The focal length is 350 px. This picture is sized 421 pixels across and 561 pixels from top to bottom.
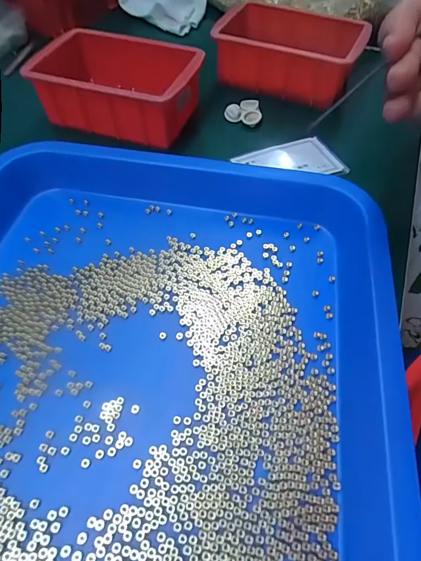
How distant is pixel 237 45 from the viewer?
0.354 meters

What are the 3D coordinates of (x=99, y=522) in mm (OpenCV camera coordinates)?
(-53, 115, 168)

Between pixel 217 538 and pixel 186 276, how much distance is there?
151 mm

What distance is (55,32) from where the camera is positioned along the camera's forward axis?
46.7 centimetres

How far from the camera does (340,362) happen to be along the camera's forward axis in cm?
21.6

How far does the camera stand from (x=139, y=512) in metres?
0.171

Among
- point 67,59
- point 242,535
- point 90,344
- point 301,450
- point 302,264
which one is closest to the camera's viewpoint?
point 242,535

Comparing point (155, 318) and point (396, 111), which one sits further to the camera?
point (155, 318)

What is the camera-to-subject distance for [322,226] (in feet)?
0.900

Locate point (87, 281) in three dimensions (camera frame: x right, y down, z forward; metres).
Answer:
(-0.086, 0.001, 0.247)

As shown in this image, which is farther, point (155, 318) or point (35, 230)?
point (35, 230)

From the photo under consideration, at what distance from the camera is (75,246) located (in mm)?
267

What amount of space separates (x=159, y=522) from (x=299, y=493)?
0.070m

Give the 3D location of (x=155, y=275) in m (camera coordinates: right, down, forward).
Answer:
(-0.039, -0.004, 0.249)

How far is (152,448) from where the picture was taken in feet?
0.612

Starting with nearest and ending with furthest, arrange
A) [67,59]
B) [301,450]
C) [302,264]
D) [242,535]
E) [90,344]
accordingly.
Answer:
1. [242,535]
2. [301,450]
3. [90,344]
4. [302,264]
5. [67,59]

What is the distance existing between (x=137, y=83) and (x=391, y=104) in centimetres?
29.4

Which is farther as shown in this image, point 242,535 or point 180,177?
point 180,177

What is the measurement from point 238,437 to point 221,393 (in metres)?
0.025

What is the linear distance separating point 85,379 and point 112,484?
59 millimetres

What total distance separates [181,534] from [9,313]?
168 millimetres

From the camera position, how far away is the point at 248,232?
0.273 m

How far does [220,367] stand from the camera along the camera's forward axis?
212mm
